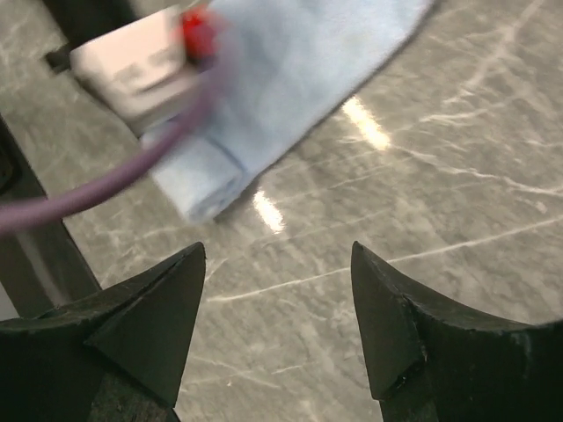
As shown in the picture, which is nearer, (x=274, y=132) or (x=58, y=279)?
(x=274, y=132)

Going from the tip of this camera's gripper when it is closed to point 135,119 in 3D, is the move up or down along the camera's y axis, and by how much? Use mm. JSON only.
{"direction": "up", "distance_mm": 66}

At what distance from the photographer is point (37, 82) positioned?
41.1cm

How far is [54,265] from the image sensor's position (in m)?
0.398

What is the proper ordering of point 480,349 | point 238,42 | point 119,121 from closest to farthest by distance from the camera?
point 480,349, point 238,42, point 119,121

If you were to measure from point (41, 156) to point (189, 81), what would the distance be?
1.093 ft

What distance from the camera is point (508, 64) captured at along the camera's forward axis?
267 millimetres

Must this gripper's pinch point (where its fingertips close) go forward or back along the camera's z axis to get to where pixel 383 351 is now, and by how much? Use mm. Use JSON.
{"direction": "back", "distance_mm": 55}

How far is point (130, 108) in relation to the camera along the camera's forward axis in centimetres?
17.4

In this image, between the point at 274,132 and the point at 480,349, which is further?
the point at 274,132

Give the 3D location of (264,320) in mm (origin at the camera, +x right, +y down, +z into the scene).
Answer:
(-23, 105, 326)

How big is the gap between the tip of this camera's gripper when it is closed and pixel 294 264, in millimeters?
171

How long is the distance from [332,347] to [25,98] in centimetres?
45.6

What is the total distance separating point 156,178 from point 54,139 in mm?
176

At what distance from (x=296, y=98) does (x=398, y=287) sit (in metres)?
0.251

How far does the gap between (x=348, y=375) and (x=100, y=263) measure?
0.944 feet

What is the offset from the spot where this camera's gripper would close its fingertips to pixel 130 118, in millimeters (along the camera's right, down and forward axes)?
(-77, -66, 31)

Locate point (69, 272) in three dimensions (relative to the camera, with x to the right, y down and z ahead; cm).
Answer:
(-25.2, 7.3, 39.3)

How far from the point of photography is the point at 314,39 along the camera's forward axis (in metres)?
0.309

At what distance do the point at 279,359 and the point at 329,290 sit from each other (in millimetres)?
82

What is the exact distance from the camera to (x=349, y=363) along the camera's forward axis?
303 mm

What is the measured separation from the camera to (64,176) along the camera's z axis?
398mm

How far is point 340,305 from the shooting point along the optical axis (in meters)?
0.305

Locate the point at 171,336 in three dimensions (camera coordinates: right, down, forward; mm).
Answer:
(-36, 39, 106)

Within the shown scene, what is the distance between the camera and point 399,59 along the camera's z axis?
0.952 feet

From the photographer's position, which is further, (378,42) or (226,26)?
(226,26)

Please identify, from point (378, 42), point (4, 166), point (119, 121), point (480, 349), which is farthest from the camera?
point (4, 166)
